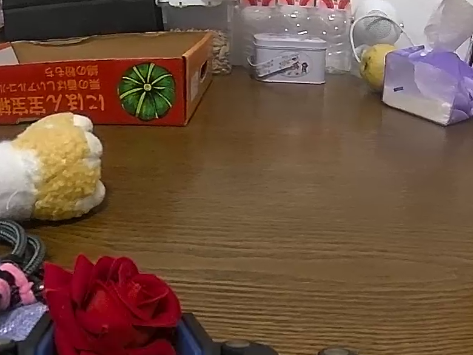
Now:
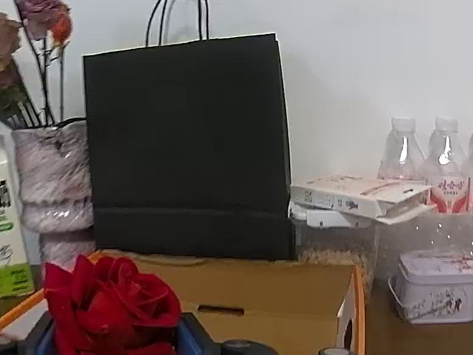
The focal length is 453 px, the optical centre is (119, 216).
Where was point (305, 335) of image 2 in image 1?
hidden
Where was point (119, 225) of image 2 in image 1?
[23, 22]
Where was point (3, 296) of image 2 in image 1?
out of view
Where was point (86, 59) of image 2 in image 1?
out of view
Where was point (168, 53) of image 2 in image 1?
out of view
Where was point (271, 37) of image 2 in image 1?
out of view
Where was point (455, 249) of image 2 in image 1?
[305, 34]
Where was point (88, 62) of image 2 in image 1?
out of view
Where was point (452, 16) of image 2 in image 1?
out of view
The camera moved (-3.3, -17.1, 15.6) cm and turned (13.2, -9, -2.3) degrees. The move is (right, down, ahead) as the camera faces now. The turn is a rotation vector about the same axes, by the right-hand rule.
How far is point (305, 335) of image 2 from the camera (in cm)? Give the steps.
In image 1: hidden, so can't triangulate
Estimated depth ~ 46.4 cm
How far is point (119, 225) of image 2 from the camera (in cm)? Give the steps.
In image 1: (23, 22)
Lens distortion: too large to triangulate
Estimated depth ~ 60.0 cm
